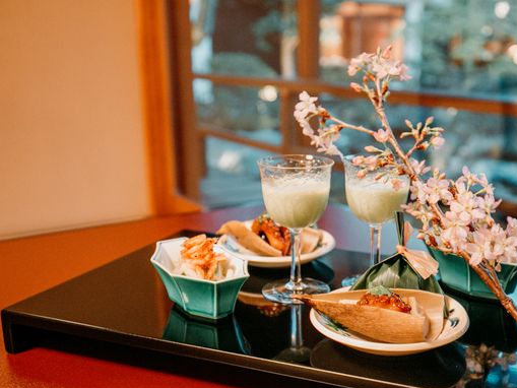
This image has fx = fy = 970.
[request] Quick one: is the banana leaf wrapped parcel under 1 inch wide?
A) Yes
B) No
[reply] B
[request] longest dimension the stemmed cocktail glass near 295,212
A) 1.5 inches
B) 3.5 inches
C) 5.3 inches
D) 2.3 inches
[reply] C
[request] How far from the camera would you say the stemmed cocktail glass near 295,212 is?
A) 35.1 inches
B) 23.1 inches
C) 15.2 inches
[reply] A
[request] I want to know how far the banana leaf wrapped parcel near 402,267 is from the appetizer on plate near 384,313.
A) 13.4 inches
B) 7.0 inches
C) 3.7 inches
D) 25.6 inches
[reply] C
